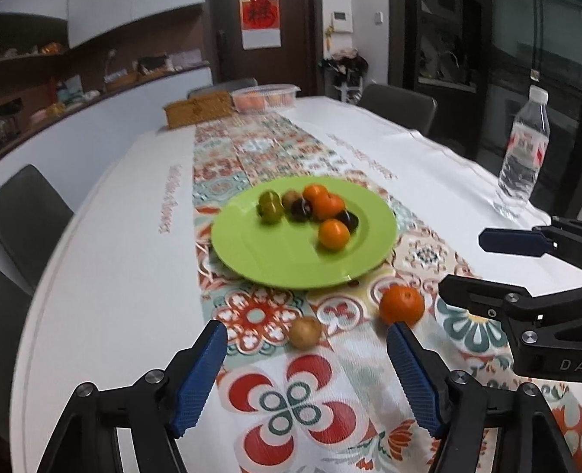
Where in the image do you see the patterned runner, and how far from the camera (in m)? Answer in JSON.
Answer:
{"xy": [292, 406], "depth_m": 0.166}

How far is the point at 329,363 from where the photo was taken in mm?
192

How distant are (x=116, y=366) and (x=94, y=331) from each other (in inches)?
2.51

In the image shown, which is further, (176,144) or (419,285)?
(176,144)

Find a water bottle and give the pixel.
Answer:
(522, 156)

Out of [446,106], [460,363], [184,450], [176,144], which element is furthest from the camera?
[446,106]

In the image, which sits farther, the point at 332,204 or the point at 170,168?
the point at 170,168

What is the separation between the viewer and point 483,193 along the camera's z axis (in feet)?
1.295

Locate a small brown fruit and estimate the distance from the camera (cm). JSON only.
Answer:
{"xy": [304, 332], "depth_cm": 19.2}

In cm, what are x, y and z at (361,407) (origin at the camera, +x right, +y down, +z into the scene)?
(5.0, 12.4, 15.9)

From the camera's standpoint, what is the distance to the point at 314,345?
20.6 cm

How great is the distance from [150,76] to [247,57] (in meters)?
0.882

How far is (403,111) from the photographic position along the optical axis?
70.8 cm

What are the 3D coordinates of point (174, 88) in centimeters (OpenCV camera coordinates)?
(-81.8, -104.0, 151.8)

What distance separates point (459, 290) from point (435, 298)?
0.123 meters

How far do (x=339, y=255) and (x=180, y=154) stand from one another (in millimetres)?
530

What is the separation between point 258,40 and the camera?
184.8 cm

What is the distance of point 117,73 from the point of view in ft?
4.728

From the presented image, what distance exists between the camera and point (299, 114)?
2.775ft

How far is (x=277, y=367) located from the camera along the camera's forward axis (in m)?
0.193
